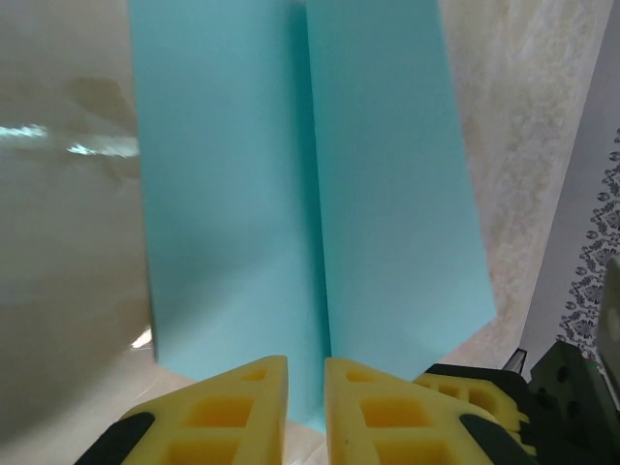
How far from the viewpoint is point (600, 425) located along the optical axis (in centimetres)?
11.9

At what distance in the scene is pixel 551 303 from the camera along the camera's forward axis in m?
0.624

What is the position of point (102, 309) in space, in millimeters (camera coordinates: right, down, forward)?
(-45, 17, 85)

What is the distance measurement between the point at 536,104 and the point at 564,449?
11.41 inches

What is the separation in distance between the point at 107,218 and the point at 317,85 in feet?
0.236

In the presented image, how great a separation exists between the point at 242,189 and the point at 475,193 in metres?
0.197

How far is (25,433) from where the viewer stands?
7.9 centimetres

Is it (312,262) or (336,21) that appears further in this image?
(312,262)

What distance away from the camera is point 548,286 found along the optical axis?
62.2cm

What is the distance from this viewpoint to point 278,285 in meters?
0.128

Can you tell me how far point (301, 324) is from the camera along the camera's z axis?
5.65 inches

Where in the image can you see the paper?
(387, 194)

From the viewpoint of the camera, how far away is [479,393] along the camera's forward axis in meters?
0.136

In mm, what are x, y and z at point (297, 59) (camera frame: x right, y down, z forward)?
(-2, -53, 114)

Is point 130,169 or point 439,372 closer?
point 130,169

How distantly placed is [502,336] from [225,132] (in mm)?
470

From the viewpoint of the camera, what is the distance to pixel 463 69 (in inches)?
7.64

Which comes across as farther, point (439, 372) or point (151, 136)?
point (439, 372)
